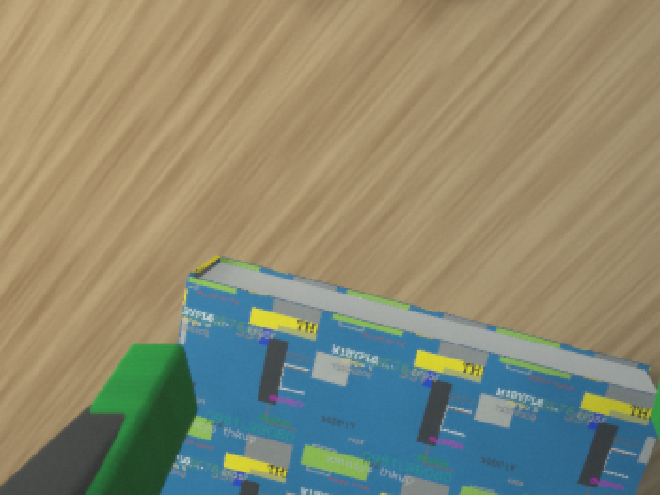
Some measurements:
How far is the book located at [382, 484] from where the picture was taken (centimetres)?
22.1
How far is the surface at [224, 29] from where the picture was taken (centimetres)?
21.4
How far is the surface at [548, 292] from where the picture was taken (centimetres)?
21.3
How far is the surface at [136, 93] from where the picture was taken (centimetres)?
22.7
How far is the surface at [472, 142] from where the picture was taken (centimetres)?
20.4
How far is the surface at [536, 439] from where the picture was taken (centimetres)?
20.3
